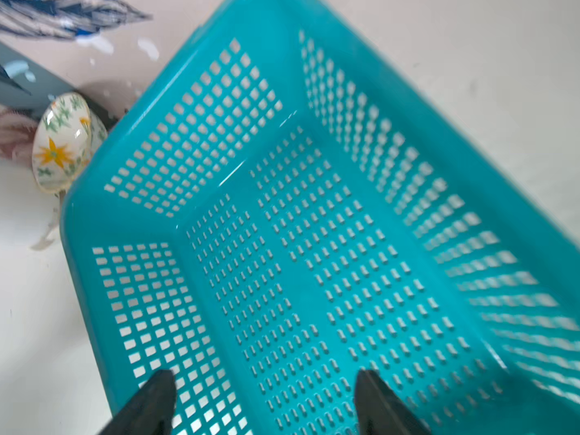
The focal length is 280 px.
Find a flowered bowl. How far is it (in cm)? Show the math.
Pixel: (63, 144)
Endpoints: (36, 181), (88, 105)
Size in the image = √((88 - 36)² + (181 - 105)²) = 92 px
Physical size ≈ 11.2 cm
Depth = focal length · physical size / size in the image = 280 · 11.2 / 92 = 34.1 cm
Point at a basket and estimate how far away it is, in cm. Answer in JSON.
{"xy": [531, 247], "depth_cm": 11.9}
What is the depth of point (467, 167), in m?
0.130
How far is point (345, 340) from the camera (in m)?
0.229
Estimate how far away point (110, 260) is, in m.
0.241
